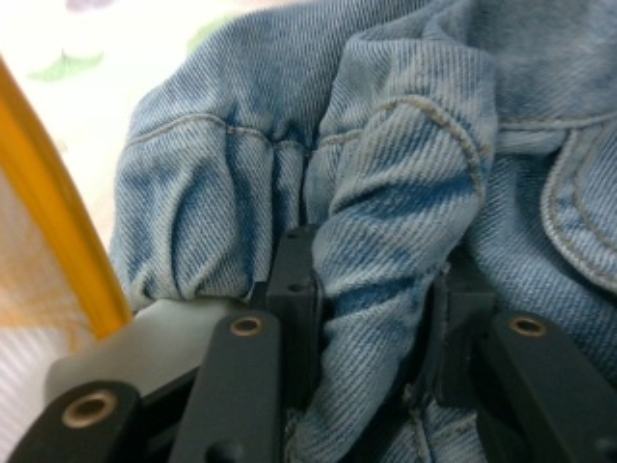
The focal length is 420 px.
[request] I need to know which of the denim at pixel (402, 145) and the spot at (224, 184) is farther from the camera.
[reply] spot at (224, 184)
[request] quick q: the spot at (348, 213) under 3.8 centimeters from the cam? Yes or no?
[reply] No
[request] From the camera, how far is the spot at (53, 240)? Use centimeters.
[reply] 8.9
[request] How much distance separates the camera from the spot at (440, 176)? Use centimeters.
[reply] 7.5
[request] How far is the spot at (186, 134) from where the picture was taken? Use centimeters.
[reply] 9.7
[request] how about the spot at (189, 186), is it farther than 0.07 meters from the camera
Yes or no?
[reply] Yes
